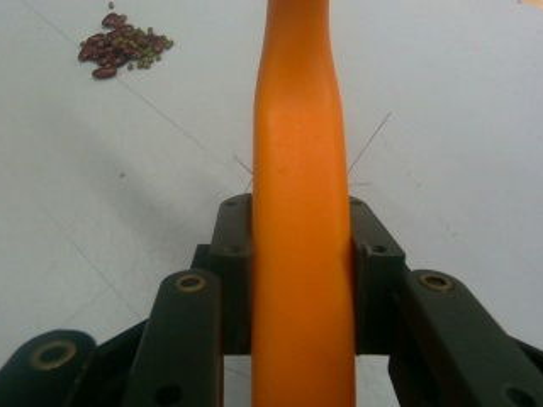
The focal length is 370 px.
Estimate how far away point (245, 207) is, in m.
0.104
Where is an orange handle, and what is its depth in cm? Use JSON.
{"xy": [304, 343], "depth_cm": 7.6}
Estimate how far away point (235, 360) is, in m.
0.173
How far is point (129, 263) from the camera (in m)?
0.194
